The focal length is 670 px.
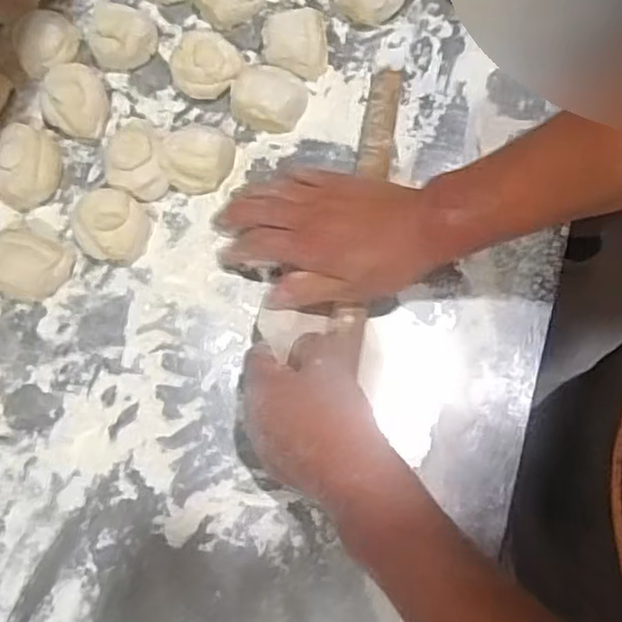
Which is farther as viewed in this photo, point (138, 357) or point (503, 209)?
point (138, 357)

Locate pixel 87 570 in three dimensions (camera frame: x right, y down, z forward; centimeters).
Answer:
(-14.9, 17.2, 45.6)

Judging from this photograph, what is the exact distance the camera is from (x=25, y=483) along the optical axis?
46.5 cm

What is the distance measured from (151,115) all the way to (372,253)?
0.752 feet

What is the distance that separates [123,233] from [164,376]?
0.11 m

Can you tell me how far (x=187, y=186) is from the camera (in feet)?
1.67

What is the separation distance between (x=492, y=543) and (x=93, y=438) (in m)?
0.28

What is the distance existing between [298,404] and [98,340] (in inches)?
7.13

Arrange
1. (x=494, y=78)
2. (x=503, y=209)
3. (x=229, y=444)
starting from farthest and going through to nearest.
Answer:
1. (x=494, y=78)
2. (x=229, y=444)
3. (x=503, y=209)

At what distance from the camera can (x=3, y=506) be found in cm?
46.1

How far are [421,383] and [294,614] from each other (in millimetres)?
178

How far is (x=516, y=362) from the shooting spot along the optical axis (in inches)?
19.32

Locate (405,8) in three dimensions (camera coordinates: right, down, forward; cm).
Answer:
(7.9, -25.5, 55.8)

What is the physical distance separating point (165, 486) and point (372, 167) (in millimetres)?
274

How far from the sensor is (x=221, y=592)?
44.9 centimetres

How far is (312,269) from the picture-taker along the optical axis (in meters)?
0.45

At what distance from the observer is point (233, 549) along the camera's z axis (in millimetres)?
458

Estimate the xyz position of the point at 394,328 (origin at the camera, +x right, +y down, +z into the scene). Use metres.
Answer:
(0.062, 0.012, 0.502)

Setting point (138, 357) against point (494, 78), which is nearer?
point (138, 357)

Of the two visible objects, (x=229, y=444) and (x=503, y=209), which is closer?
(x=503, y=209)

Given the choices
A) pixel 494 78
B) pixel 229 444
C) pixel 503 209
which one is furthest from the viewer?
pixel 494 78

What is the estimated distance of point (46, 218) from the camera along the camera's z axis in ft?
1.69

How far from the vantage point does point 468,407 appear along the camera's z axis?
19.15 inches
